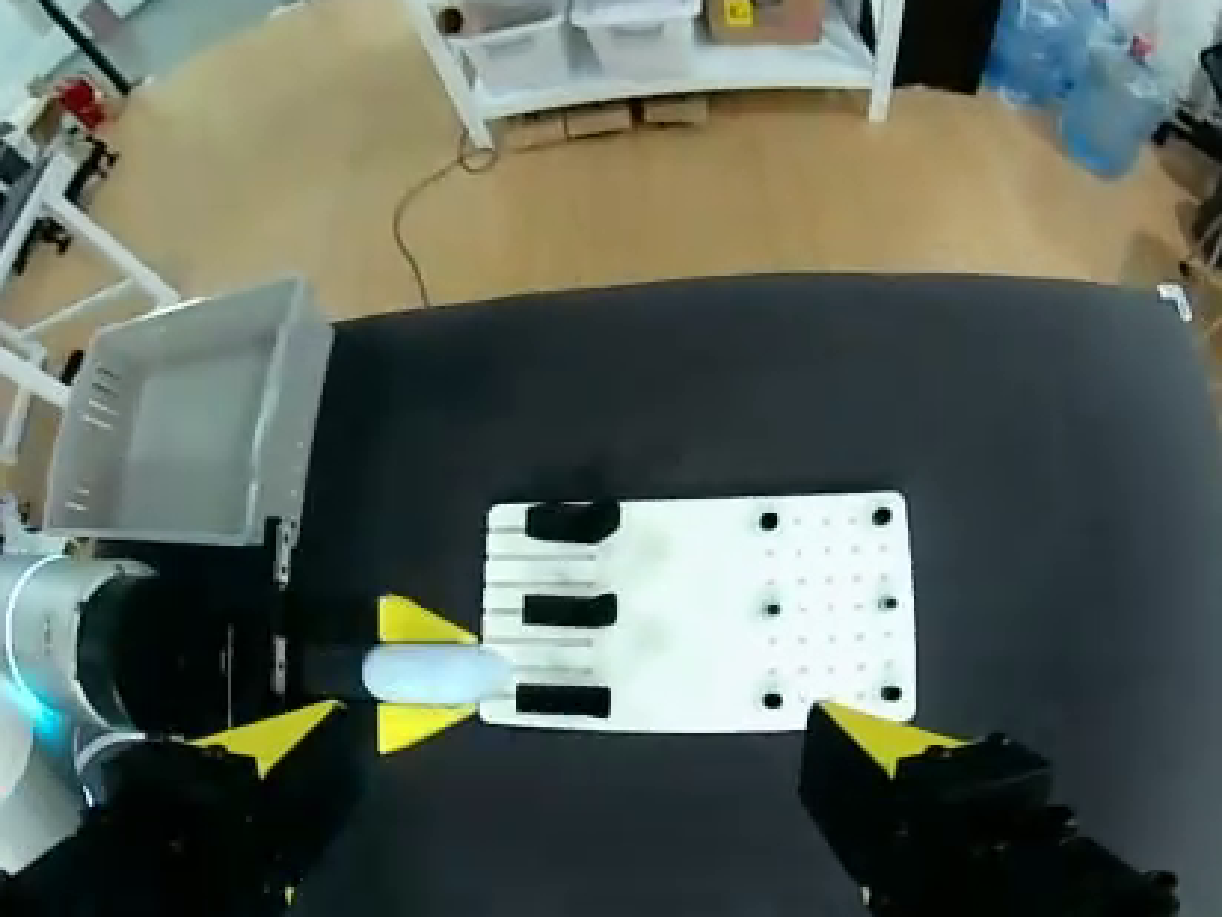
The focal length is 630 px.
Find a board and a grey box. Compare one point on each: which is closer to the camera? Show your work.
Board: at (710, 612), depth ≈ 40.5 cm
Grey box: at (194, 411), depth ≈ 56.5 cm
Comparison: 40.5 < 56.5
Closer to the camera: board
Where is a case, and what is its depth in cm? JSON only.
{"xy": [434, 675], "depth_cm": 21.4}
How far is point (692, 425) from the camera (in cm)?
45.2
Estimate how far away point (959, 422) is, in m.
0.411
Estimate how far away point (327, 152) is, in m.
1.791
